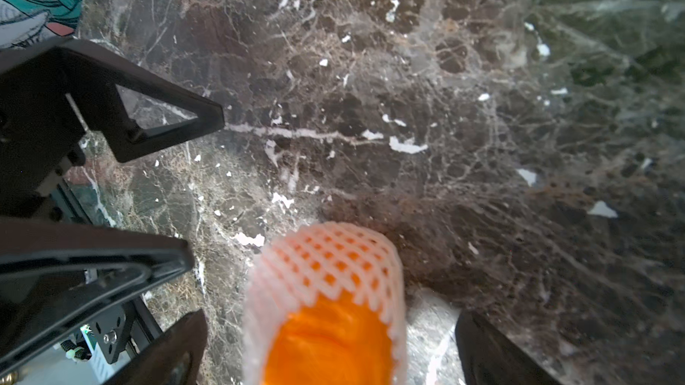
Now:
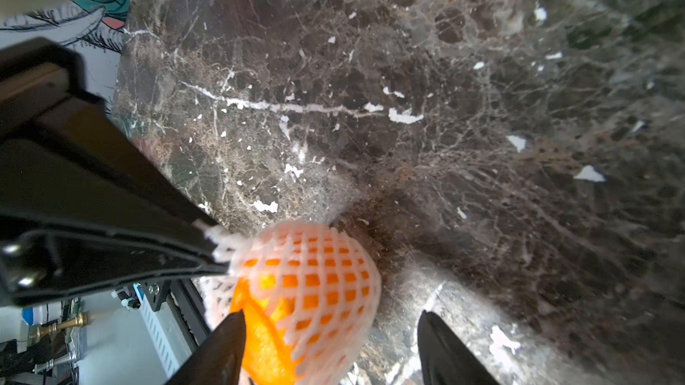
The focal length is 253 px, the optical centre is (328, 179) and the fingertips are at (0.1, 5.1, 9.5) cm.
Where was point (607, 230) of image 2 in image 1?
[624, 267]
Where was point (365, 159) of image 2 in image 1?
[364, 190]
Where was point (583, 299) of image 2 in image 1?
[605, 338]
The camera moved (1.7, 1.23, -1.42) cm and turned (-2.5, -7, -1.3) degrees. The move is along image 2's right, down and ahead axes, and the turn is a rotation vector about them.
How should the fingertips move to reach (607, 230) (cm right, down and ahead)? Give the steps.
Match in image 1: (624, 267)
Lens distortion: small
Corrected for the turn = (624, 267) rotated by (2.5, 7, 1.3) degrees = (701, 277)
Shift in x = 701 - 607 = 94 px
Pixels from centre = 701 - 328 = 373 px
Depth = (focal length * move right - pixels from centre * move ahead) / shift = (253 * 1.7 - 373 * (-1.42)) / 94 = (430.1 - (-529.66)) / 94 = 959.76 / 94 = 10.2 cm
Right of the camera ≈ 11.3 cm
Down from the camera ≈ 1.9 cm
Offset = (right, down, depth) - fingertips = (11.3, 1.9, 10.2) - (0.1, 5.1, 9.5) = (11.2, -3.2, 0.7) cm
Between the fingers? no
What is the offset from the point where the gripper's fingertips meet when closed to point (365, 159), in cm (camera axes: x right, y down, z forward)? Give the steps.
Match in image 1: (364, 190)
Lens distortion: small
Corrected for the turn = (364, 190) rotated by (2.5, 7, 1.3) degrees = (396, 180)
Shift in x = 396 - 365 = 31 px
Pixels from centre = 396 - 328 = 68 px
Depth = (focal length * move right - pixels from centre * move ahead) / shift = (253 * 1.7 - 68 * (-1.42)) / 31 = (430.1 - (-96.56)) / 31 = 526.66 / 31 = 17.0 cm
Right of the camera = (x - centre x) * depth / focal length = (365 - 328) * 17.0 / 253 = 2.5 cm
Down from the camera = (y - centre y) * depth / focal length = (159 - 179) * 17.0 / 253 = -1.3 cm
Offset = (right, down, depth) - fingertips = (2.5, -1.3, 17.0) - (0.1, 5.1, 9.5) = (2.4, -6.4, 7.5) cm
Between the fingers? no
